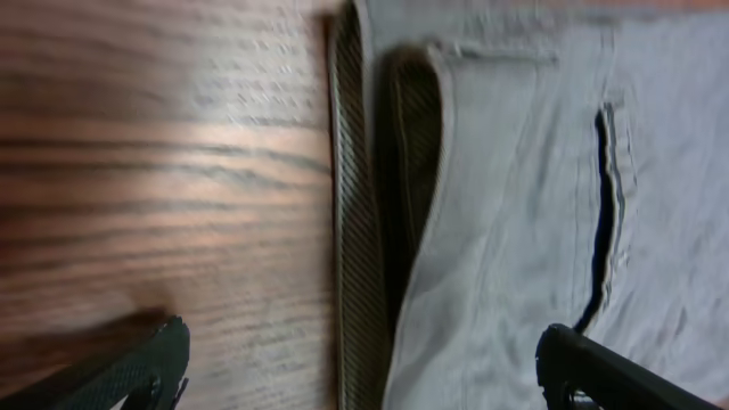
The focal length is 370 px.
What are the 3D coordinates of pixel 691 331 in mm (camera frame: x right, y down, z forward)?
(239, 92, 269)

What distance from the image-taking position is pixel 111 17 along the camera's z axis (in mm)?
82

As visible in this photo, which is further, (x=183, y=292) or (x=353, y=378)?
(x=353, y=378)

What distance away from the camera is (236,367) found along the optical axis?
4.49 inches

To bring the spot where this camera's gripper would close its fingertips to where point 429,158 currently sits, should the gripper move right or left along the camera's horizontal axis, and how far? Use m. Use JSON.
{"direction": "right", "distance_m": 0.018}

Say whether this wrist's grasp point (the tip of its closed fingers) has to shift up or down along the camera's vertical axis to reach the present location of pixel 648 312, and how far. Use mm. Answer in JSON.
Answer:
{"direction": "down", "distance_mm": 31}

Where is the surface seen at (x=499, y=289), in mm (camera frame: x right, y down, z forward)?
(47, 29, 129)

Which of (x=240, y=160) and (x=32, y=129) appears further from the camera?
(x=240, y=160)

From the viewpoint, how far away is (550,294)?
140 mm

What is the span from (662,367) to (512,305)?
0.682 feet

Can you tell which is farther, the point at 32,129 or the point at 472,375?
the point at 472,375

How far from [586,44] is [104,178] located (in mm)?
147

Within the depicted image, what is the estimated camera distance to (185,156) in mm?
95

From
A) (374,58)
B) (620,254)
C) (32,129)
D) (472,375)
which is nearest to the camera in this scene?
(32,129)

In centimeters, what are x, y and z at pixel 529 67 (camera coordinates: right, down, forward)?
(4.5, -3.9, 10.2)

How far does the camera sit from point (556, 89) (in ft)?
0.379

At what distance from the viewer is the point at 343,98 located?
11.0cm

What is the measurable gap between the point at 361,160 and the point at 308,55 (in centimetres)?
3.4

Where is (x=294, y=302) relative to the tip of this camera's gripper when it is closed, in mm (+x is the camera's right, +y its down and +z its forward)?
(-22, -3, 24)

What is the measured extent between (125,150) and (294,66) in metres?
0.049

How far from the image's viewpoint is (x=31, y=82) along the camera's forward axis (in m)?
0.078

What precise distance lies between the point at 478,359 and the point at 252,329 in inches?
3.12

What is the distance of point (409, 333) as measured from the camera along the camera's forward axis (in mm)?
109

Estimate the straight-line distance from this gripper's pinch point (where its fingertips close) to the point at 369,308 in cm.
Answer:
3.2

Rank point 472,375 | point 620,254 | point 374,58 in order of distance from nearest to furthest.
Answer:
point 374,58 → point 472,375 → point 620,254

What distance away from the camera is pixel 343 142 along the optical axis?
11.4cm
